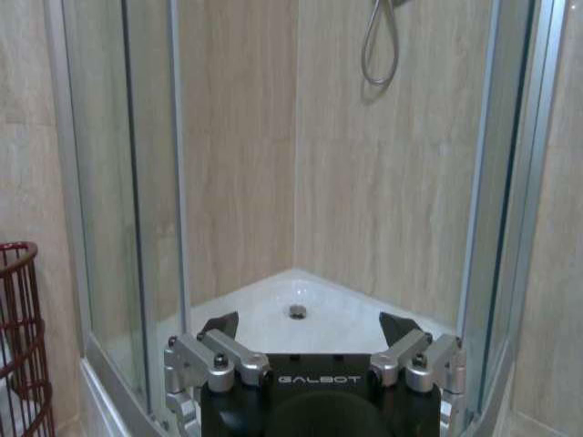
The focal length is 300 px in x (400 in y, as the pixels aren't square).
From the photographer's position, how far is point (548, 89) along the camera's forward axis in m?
0.775

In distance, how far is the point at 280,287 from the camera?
4.168 ft

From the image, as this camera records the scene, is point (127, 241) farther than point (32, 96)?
No

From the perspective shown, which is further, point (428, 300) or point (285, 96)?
point (285, 96)

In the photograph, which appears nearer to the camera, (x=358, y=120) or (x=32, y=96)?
(x=32, y=96)

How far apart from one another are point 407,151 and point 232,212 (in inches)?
25.87

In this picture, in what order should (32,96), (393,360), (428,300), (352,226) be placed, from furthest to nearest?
(352,226), (428,300), (32,96), (393,360)

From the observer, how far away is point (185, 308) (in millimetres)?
507

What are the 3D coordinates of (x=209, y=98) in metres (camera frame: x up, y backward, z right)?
(0.321, -1.019, -0.298)

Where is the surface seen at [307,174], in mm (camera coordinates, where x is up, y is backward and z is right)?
(163, -1312, 47)

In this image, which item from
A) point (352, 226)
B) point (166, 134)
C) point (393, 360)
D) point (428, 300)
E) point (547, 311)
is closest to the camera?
point (393, 360)

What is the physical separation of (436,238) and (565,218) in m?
0.323

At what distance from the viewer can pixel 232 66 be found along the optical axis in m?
1.075

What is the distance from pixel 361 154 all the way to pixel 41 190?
0.979 m

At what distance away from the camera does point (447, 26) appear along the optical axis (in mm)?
934

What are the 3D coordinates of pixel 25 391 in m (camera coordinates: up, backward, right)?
(-0.262, -0.616, -0.566)

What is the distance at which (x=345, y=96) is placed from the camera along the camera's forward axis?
1169mm

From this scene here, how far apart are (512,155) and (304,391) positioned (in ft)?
1.841

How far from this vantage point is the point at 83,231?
74.4 cm

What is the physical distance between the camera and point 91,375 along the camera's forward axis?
728 millimetres

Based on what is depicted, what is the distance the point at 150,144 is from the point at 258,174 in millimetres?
733

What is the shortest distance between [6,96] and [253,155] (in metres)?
0.711

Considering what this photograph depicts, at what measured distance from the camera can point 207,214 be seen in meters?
1.057
